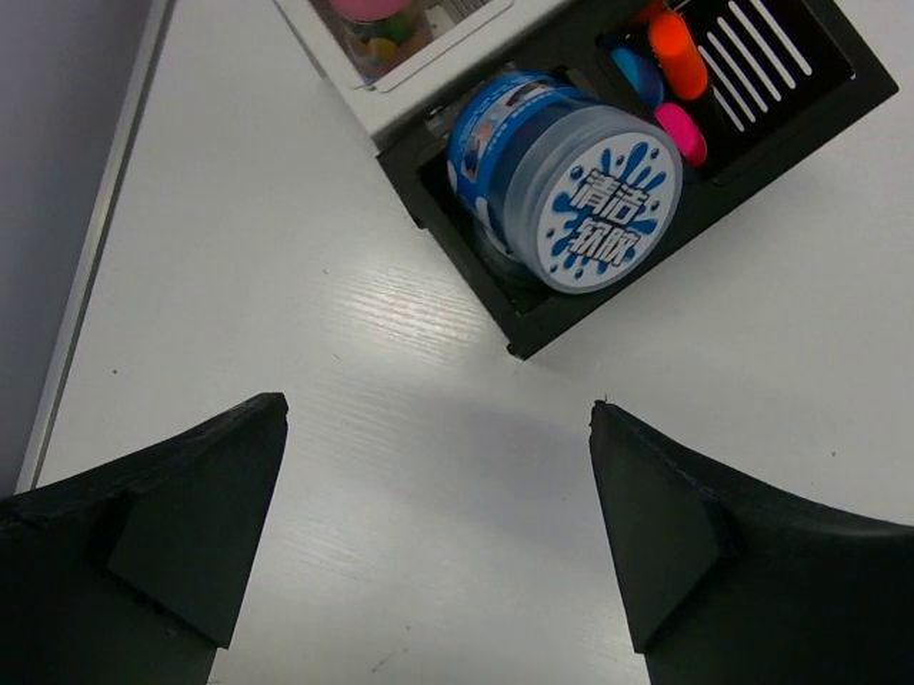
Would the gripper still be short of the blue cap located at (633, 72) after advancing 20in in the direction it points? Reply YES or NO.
NO
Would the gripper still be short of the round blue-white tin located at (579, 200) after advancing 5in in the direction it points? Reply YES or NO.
NO
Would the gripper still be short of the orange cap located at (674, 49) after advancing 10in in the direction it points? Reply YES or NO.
NO
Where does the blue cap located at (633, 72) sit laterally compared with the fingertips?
For the blue cap located at (633, 72): 8.2cm to the right.
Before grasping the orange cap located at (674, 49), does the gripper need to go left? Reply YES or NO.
NO
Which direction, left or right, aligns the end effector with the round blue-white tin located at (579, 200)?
Easy: right.
